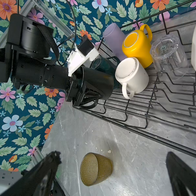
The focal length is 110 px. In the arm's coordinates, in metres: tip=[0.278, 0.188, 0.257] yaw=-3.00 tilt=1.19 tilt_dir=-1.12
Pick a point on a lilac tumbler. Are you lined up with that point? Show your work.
Lilac tumbler: at (113, 36)
Going straight down, the gripper lands at: (174, 169)
Gap right in the image ≈ -0.045 m
Gap up in the image ≈ 0.360 m
Image right, in the arm's axes = (cos(yaw), sin(yaw)) = (cos(-3.00), sin(-3.00)) = (-0.990, -0.141)
Image up, in the arm's axes = (-sin(yaw), cos(yaw)) = (0.141, -0.990)
Move = gap right · image right + gap up · image up = -0.045 · (-0.990, -0.141) + 0.360 · (0.141, -0.990) = (0.095, -0.350) m
Goal = tip + move = (0.278, 0.188) + (0.095, -0.350) = (0.373, -0.162) m
Length of the move = √(0.095² + (-0.350)²) = 0.363 m
Lined up (within 0.02 m)? 0.363 ≥ 0.02, so no
